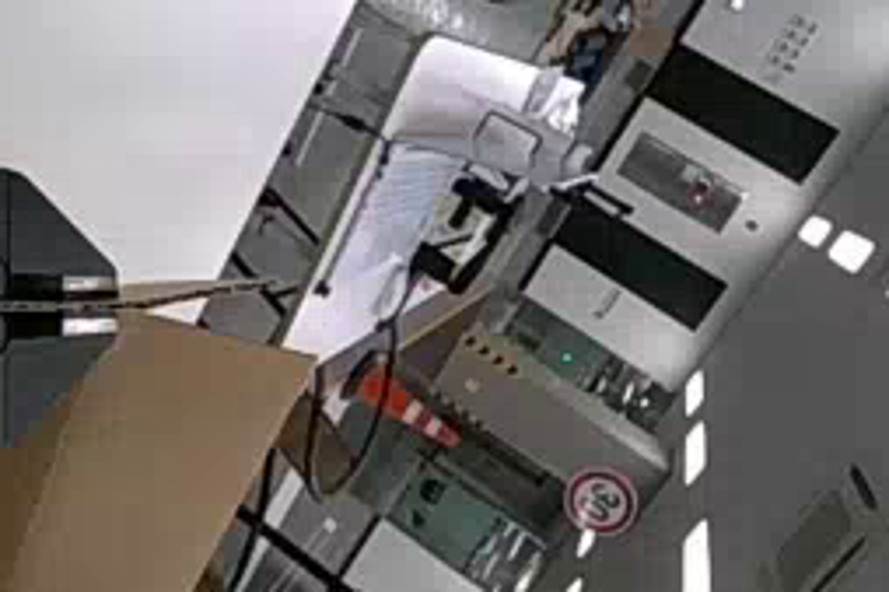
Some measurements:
Tell me if the round sign would slide into a 0.31 meters opening without touching the sides.
Options: Yes | No
No
What's the z-distance of the round sign from the camera?
Options: 4.9 meters | 2.6 meters | 9.3 meters
4.9 meters
